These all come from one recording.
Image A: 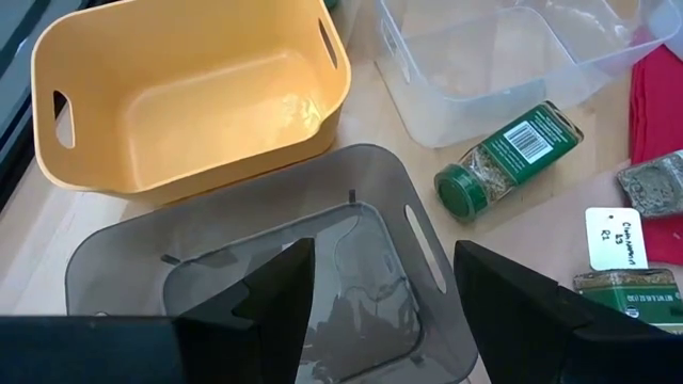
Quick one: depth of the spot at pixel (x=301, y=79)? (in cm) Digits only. 32.0
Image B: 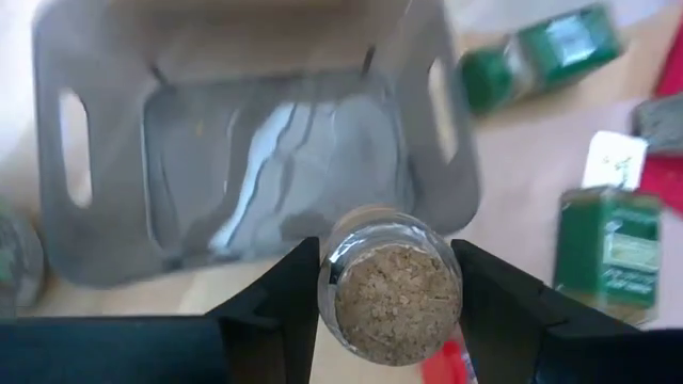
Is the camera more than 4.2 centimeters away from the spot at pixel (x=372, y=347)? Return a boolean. true
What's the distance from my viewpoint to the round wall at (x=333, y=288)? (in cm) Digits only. 8.3
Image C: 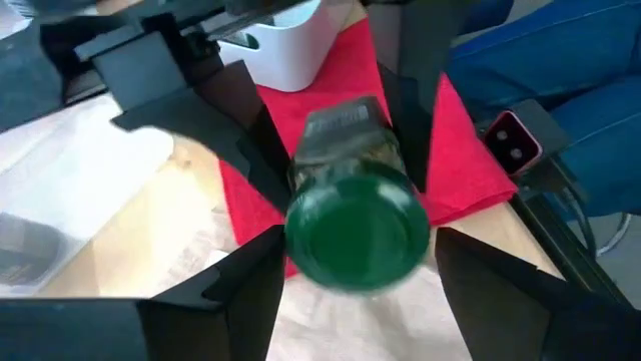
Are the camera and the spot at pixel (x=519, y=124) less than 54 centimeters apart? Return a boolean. true
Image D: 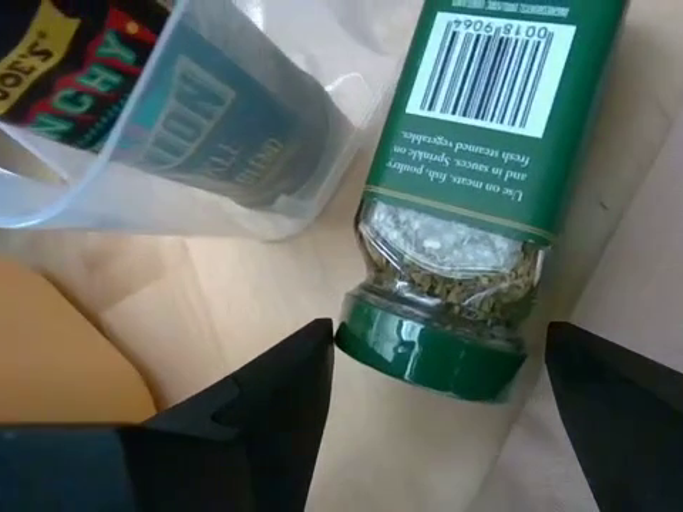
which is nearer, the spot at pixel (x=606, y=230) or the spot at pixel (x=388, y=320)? spot at pixel (x=388, y=320)
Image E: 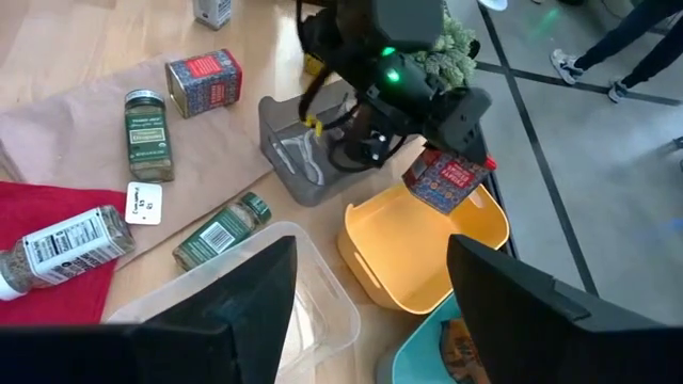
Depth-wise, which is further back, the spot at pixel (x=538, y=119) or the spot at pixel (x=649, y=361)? spot at pixel (x=538, y=119)
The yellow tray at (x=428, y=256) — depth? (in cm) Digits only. 48.1
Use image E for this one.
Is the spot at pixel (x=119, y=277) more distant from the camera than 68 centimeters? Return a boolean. false
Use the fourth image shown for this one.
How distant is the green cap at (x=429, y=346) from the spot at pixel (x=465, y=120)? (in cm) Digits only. 4.5
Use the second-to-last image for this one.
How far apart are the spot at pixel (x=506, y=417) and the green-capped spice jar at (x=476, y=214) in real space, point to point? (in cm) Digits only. 6.1
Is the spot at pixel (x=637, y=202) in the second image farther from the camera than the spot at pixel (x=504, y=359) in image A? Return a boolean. true
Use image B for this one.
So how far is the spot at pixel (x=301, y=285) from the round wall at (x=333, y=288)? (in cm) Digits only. 1.1
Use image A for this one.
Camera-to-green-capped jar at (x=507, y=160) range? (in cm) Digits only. 24.7
